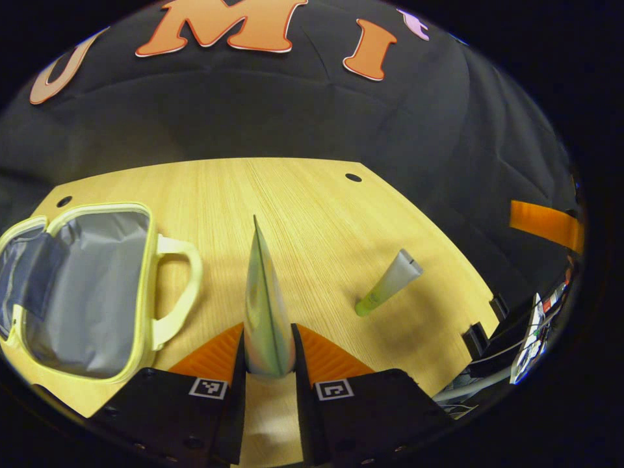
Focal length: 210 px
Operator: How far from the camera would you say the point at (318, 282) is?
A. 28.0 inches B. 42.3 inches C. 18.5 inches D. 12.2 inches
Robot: D
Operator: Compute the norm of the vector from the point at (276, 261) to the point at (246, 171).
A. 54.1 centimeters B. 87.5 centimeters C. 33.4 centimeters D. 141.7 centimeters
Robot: C
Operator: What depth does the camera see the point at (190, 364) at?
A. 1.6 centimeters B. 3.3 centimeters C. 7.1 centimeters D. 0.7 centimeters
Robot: C
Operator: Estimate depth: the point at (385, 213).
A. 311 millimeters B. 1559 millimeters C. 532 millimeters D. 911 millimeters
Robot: C
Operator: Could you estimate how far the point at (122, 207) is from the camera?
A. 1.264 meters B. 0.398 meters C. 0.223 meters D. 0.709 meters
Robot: C
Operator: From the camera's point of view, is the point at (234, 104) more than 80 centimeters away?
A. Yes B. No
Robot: B
